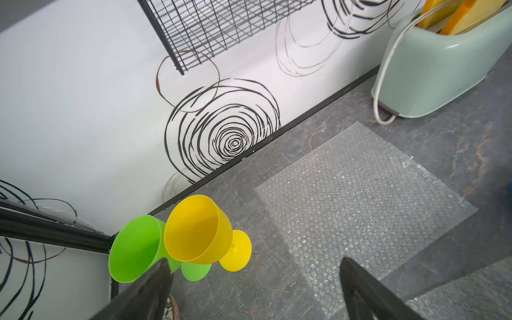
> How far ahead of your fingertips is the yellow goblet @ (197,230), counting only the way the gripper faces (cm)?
14.8 cm
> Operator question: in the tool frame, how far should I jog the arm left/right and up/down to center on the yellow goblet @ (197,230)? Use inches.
3.6 in to the left, 5.2 in down
